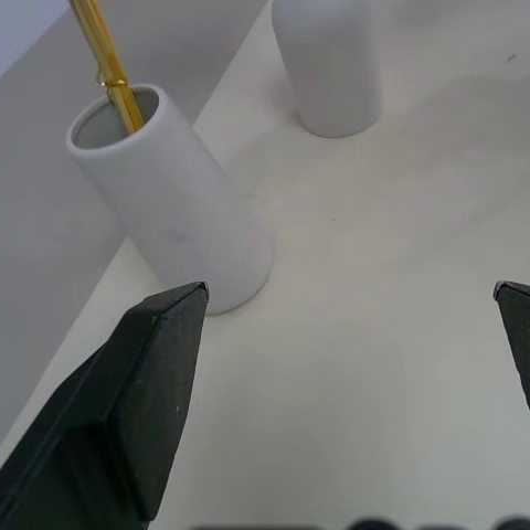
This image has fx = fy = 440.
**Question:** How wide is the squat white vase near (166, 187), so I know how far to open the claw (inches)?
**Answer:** 2.6 inches

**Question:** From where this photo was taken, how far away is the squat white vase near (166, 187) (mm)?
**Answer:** 230 millimeters

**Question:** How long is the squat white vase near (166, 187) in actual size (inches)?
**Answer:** 6.0 inches

